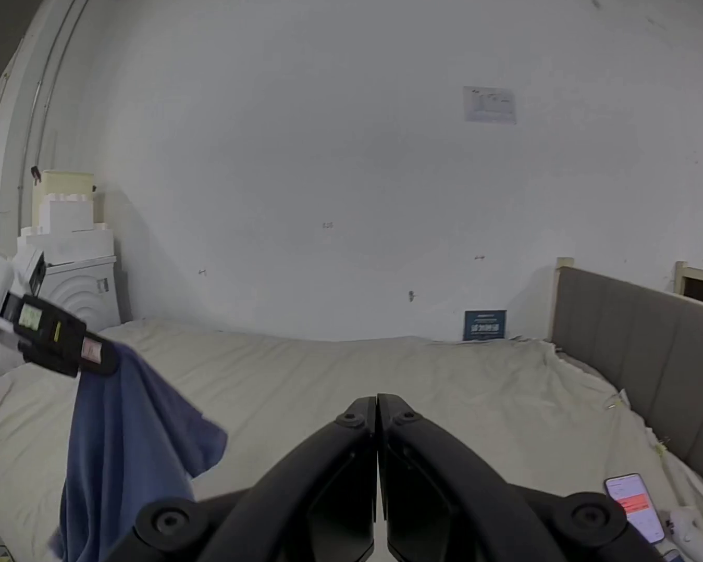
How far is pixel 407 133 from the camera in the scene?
105.3 cm

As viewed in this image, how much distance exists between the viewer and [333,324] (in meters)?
1.229

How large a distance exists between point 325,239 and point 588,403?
105.1 cm

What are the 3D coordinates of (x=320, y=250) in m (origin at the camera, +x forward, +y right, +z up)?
(1.192, -0.125, 0.122)

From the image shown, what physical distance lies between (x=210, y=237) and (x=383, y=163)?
84.5cm

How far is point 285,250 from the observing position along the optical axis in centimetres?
122.0

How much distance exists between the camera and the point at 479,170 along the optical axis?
102.5 cm

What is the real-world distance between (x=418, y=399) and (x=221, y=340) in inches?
32.69

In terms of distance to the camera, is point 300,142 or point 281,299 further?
point 281,299

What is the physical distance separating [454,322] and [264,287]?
31.95 inches

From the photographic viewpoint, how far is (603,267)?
3.191ft

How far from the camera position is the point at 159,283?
1.390m

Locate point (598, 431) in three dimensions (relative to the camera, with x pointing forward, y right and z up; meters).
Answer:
(0.425, 0.512, -0.330)

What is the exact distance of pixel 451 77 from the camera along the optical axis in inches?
38.35

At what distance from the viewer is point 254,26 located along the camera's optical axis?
42.21 inches

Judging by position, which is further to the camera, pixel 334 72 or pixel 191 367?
pixel 334 72

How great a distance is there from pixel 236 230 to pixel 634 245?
71.71 inches

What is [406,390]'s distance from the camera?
74.7 centimetres

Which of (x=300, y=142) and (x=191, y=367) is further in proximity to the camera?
(x=300, y=142)

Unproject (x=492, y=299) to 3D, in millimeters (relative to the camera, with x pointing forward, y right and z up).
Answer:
(1095, 564, -77)

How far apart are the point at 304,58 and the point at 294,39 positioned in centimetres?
13.8
